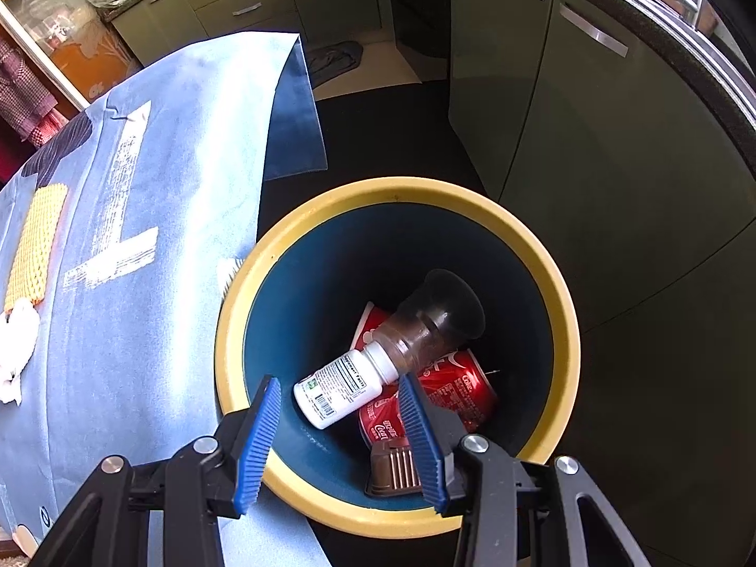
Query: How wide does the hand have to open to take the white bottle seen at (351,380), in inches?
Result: 1.7 inches
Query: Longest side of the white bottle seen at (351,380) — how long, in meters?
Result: 0.083 meters
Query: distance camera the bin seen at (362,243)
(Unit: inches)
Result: 9.9 inches
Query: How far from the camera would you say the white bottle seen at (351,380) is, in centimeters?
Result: 25.1 centimeters
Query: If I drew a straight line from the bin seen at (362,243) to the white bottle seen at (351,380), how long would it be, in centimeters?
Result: 10.9 centimeters
